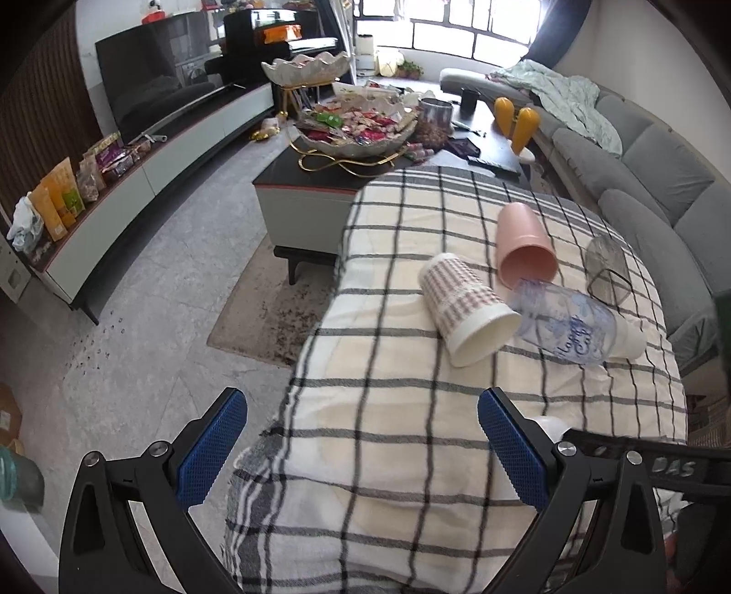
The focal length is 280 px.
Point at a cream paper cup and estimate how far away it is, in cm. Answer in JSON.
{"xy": [475, 322], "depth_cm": 20.4}
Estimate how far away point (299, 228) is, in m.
0.679
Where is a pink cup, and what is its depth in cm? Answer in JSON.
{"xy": [526, 254], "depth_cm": 26.3}
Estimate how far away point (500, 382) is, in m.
0.242
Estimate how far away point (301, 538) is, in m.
0.162
